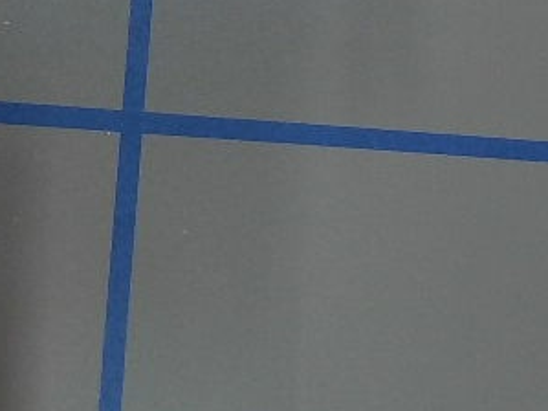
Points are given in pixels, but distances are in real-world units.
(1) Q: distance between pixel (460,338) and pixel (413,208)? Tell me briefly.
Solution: Just about 6.5 centimeters.
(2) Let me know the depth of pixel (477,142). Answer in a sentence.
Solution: The depth is 40.9 centimeters.
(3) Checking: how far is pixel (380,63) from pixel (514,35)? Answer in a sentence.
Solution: I'd say 6.8 centimeters.
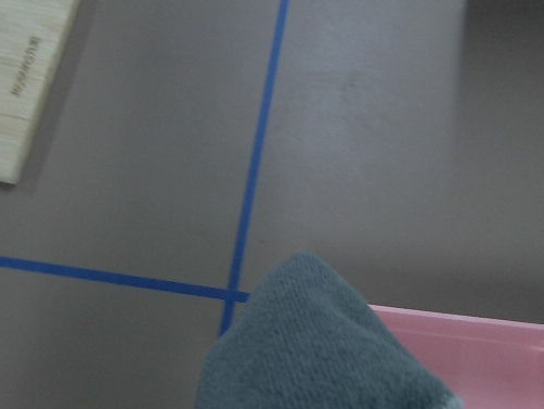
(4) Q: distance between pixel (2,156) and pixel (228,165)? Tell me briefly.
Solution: Just about 21.8 centimeters.
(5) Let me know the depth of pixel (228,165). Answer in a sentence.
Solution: The depth is 51.6 centimeters.
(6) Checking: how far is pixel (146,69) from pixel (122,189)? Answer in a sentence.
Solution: I'd say 13.4 centimeters.
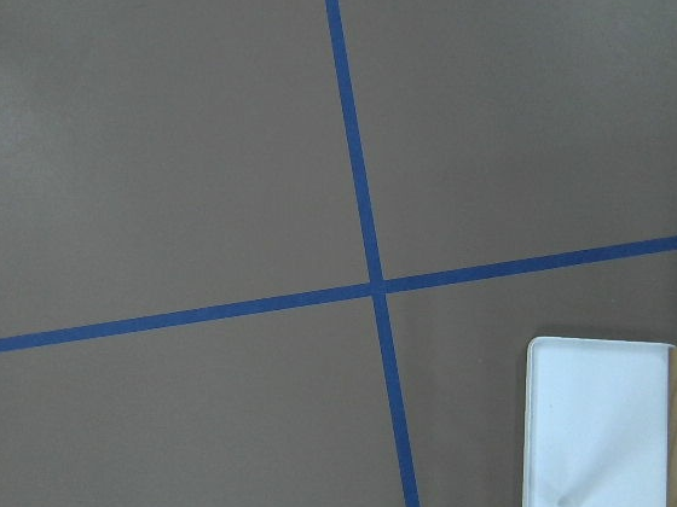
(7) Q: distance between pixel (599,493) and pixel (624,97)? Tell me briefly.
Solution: Just about 29.2 centimeters.
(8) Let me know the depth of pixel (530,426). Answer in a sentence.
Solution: The depth is 40.4 centimeters.
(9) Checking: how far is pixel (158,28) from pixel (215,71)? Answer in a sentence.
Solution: I'd say 5.8 centimeters.
